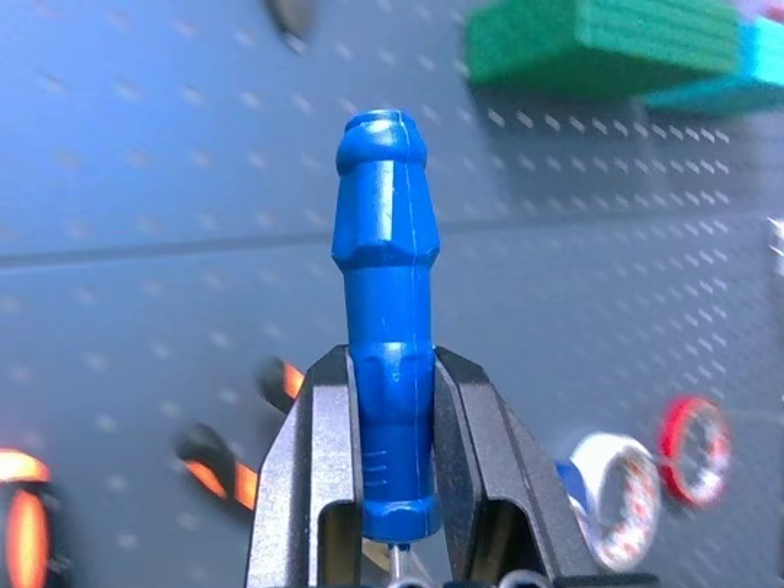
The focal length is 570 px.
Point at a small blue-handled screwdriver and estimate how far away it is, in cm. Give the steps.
Pixel: (386, 238)
Endpoints: (386, 111), (386, 542)
Apparent span = 542 − 111 = 431 px
True span ≈ 8.9 cm
Distance = focal length × true span / apparent span = 570 × 8.9 / 431 = 11.8 cm
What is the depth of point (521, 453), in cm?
9.1
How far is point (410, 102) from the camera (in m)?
0.27
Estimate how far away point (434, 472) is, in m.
0.12
